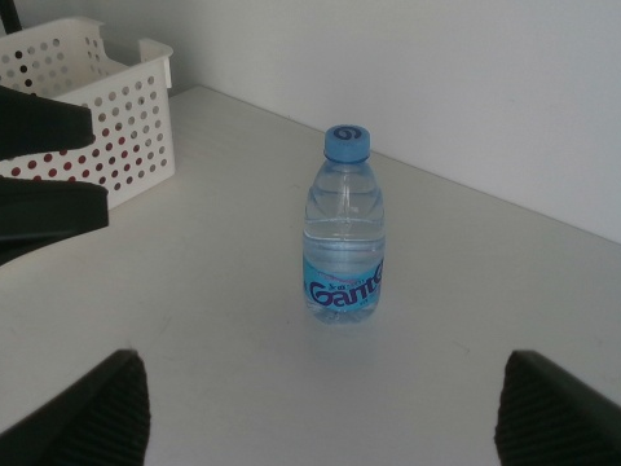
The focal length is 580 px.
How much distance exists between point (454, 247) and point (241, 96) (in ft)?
1.325

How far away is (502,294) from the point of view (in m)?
0.520

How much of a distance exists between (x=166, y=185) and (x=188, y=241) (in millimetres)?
113

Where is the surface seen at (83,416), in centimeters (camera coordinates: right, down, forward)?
(-3.4, 2.8, 8.7)

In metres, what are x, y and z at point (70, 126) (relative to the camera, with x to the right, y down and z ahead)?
(-0.132, -0.059, 0.318)

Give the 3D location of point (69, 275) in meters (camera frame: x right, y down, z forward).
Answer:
(-0.223, 0.039, 0.534)

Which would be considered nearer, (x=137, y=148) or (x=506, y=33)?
(x=506, y=33)

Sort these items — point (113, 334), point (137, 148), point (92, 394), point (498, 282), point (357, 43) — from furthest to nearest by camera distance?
point (357, 43), point (137, 148), point (498, 282), point (113, 334), point (92, 394)

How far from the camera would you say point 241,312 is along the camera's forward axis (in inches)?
19.61

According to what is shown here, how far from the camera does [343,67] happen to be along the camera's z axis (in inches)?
27.00

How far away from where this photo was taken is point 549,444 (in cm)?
9.9

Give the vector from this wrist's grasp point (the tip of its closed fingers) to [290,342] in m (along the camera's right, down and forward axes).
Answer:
(-0.019, 0.056, 0.354)

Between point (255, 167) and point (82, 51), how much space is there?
0.800 ft

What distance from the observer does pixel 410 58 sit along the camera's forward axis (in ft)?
2.047

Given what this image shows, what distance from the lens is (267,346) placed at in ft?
1.536

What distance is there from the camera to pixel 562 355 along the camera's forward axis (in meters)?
0.465

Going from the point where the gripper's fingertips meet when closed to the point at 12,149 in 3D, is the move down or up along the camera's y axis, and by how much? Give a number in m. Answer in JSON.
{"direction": "up", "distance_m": 0.078}

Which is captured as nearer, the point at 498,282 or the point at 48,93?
the point at 498,282

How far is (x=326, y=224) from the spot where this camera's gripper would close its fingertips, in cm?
31.9

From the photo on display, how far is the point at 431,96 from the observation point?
0.633 metres

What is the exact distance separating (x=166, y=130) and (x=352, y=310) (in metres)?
0.306

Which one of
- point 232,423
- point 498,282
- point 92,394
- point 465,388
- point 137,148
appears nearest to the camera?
point 92,394

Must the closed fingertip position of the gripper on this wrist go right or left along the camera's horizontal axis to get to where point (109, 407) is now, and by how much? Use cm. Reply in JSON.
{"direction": "left", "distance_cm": 3.6}

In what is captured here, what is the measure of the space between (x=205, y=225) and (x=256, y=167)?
0.129 metres

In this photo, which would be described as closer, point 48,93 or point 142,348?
point 142,348

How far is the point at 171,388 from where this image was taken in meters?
0.433
